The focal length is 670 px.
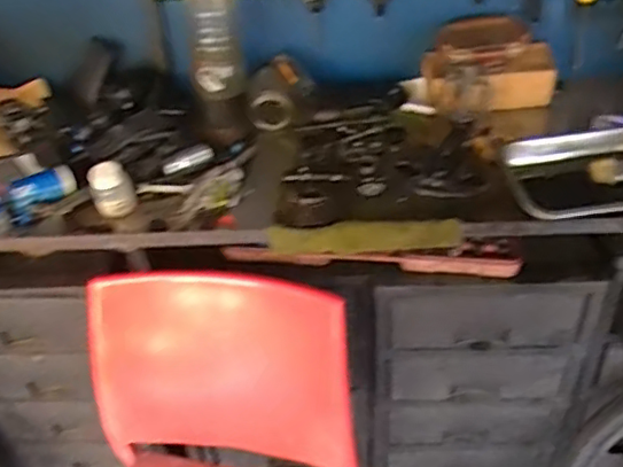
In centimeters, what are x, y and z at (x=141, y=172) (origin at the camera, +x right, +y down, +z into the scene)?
(-28.4, -10.1, 111.1)

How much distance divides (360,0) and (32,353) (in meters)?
0.870

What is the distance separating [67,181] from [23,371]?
43.6 cm

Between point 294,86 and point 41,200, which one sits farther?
point 294,86

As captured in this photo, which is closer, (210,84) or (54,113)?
(210,84)

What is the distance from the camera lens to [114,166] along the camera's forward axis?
102.5 centimetres

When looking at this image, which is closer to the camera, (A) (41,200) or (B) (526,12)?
(A) (41,200)

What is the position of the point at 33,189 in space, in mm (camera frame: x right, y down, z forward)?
(-435, -68, 1036)

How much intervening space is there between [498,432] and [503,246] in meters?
0.465

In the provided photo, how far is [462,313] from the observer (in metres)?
1.104

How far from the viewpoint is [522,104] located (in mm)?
1201

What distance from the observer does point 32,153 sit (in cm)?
114.0

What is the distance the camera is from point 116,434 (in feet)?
3.971

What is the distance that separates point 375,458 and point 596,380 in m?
0.465

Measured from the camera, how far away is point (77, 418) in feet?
4.539

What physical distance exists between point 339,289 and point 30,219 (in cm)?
51.0

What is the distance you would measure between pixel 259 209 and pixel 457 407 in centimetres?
54.9

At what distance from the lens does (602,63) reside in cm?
125.6

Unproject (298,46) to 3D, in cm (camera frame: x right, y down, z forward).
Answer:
(-2.3, -33.7, 121.0)

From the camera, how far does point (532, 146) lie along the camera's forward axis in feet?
3.539

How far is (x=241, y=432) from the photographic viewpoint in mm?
1174
